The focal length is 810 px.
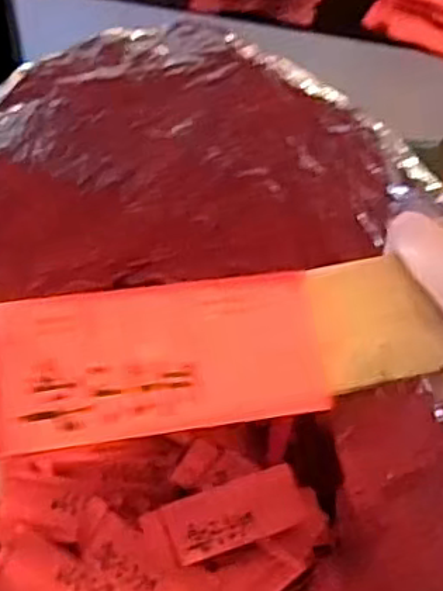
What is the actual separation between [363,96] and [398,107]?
2.7 centimetres

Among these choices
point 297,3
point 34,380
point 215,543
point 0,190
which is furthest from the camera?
point 215,543

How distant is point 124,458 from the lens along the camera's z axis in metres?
0.762

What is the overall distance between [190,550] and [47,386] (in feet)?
1.429

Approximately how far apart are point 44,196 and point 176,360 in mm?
264

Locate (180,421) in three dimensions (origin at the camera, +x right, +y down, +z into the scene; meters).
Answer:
(-0.015, 0.046, 0.297)

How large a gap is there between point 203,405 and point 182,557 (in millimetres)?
420

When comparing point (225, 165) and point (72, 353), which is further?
point (225, 165)

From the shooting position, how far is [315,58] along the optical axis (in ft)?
2.035

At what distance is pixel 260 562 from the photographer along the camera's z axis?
0.720 metres

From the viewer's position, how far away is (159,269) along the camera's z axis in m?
0.764

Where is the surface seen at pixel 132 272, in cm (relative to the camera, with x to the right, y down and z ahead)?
(-8.4, -2.1, 76.3)

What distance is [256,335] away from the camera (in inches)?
12.09

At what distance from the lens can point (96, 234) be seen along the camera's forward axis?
624 millimetres

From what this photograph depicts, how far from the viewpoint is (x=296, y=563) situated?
2.368 ft

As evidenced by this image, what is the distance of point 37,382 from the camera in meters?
0.286

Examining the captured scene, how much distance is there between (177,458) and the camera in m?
0.763

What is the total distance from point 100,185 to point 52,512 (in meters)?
0.356

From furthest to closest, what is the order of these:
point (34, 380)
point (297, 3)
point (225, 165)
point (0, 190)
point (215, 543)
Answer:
point (215, 543), point (225, 165), point (0, 190), point (297, 3), point (34, 380)

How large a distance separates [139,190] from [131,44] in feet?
0.532

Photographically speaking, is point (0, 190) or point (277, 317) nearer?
point (277, 317)

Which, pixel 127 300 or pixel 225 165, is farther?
pixel 225 165

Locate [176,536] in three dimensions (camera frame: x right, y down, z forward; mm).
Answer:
(-39, 207, 683)
